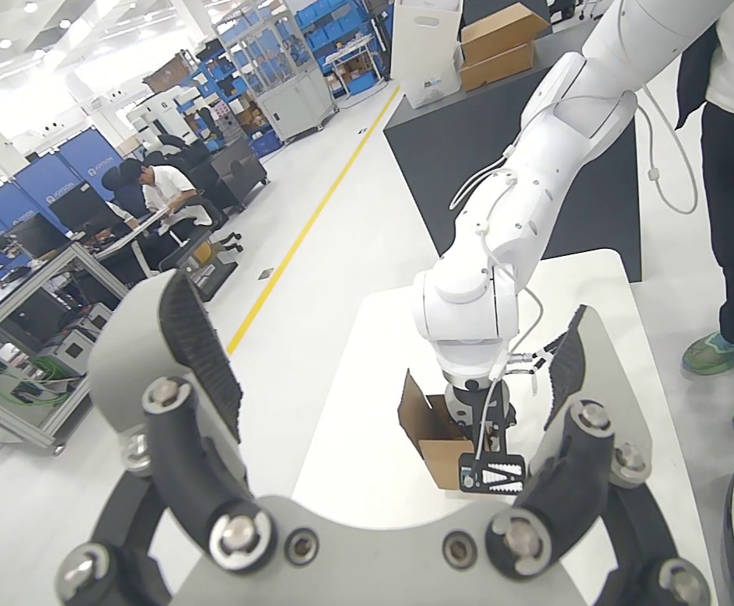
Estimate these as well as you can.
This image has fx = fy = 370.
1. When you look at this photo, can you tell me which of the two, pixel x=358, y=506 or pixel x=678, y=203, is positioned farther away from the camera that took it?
Pixel x=678, y=203, by depth.
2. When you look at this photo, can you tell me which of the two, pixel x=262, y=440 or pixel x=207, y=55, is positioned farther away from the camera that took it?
Pixel x=207, y=55, by depth.
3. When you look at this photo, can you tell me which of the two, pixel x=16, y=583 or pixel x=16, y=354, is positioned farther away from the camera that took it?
Pixel x=16, y=354, by depth.
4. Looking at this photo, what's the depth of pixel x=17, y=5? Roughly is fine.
18 ft, roughly.
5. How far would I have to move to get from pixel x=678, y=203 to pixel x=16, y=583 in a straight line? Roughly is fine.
Around 12 ft.
